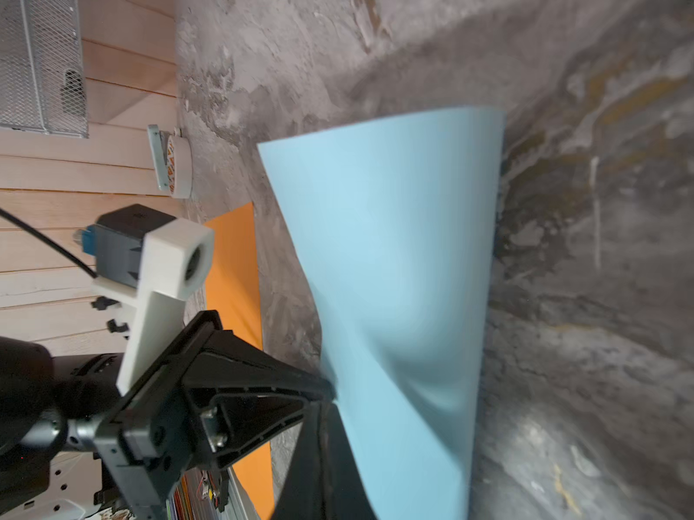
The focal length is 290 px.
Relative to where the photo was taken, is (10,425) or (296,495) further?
(10,425)

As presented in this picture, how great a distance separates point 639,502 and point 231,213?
12.41 inches

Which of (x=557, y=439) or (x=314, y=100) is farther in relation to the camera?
(x=314, y=100)

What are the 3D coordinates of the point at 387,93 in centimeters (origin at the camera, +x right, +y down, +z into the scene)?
(1.7, -6.8, 12.8)

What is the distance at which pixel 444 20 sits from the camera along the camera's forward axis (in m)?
0.106

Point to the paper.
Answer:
(397, 270)

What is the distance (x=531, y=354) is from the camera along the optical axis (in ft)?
0.310

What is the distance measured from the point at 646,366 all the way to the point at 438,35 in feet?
0.368

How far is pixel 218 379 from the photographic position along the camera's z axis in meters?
0.147

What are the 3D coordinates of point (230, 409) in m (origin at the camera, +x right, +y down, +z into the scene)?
(-0.067, 0.079, 0.161)

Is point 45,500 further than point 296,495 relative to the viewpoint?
Yes

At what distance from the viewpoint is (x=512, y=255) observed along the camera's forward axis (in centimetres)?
9.6

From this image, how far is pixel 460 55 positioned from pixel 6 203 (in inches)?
27.55

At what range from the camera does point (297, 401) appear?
169mm

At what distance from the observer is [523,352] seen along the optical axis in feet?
0.316

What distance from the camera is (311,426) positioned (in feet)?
0.268

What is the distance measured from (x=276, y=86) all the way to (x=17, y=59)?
441 millimetres

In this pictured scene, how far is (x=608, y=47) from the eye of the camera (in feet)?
0.248
